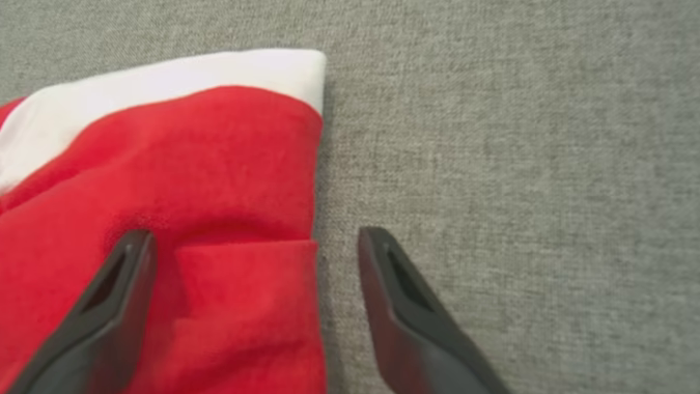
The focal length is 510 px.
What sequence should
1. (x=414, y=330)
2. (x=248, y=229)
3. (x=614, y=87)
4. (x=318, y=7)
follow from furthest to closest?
(x=318, y=7) > (x=614, y=87) > (x=248, y=229) > (x=414, y=330)

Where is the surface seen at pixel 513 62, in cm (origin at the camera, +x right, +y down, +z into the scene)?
(4.0, -3.4, 14.2)

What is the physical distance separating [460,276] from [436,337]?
3.9 cm

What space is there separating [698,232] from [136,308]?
111 mm

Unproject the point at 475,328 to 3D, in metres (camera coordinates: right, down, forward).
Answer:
(0.025, 0.027, 0.114)

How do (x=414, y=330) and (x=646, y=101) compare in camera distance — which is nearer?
(x=414, y=330)

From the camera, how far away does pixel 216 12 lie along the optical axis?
0.174 metres

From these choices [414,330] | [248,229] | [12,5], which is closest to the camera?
[414,330]

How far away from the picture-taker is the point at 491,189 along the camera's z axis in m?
0.127

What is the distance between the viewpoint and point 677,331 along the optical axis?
10.9 centimetres

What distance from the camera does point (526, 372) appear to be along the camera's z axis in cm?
11.0

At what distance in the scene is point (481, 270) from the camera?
11.9 centimetres

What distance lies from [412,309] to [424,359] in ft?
0.033

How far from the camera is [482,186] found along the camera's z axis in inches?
5.04

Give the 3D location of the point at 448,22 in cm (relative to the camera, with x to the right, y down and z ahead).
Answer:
(2.7, -4.9, 15.1)

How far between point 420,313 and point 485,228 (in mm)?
42

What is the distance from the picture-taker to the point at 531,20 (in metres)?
0.147

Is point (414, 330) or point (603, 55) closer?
point (414, 330)

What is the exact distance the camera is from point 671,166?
0.404 feet

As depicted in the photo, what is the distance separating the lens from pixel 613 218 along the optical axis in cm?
12.0

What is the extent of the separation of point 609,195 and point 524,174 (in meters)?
0.017

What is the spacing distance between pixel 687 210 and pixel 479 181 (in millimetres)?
39

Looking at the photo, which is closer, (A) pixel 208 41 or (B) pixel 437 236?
(B) pixel 437 236
